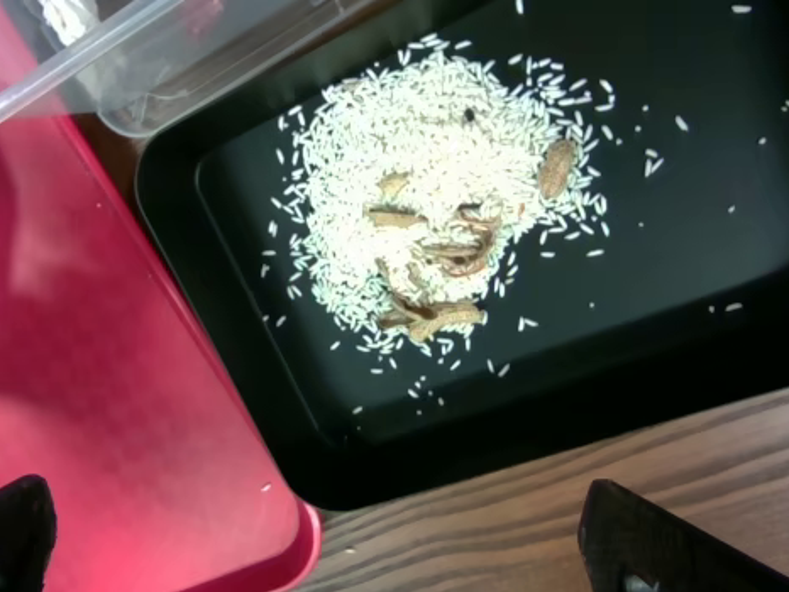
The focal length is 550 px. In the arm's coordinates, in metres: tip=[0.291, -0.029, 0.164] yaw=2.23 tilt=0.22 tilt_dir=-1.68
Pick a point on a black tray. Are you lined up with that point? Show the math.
Black tray: at (639, 361)
Spot straight below the gripper: (376, 280)
Error right in the image ≈ 0.119 m
Error up in the image ≈ -0.033 m
Image right, in the arm's axes = (cos(yaw), sin(yaw)) = (cos(2.23), sin(2.23)) = (-0.612, 0.790)
Image up, in the arm's axes = (-sin(yaw), cos(yaw)) = (-0.790, -0.612)
Move = error right · image right + error up · image up = 0.119 · (-0.612, 0.790) + (-0.033) · (-0.790, -0.612) = (-0.047, 0.114) m
Target = tip + move = (0.291, -0.029) + (-0.047, 0.114) = (0.244, 0.085) m
Distance to move = √((-0.047)² + 0.114²) = 0.123 m
Lined up (within 0.02 m)? 0.123 ≥ 0.02, so no
